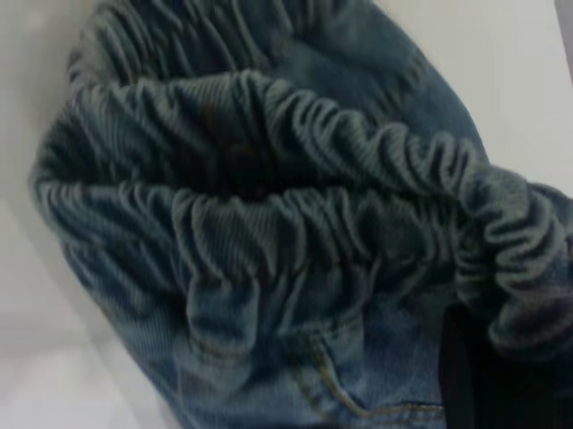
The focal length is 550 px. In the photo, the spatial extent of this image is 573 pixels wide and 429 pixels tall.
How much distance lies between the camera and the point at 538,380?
0.098 meters

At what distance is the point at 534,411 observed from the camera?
0.086 meters

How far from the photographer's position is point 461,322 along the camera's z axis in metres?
0.118

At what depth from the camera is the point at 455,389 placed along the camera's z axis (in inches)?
4.58

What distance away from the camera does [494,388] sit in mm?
92

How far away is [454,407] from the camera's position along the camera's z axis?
0.381 feet

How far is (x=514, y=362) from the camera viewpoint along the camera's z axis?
0.102m

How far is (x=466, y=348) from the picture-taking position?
4.24 inches

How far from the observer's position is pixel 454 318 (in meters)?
0.121
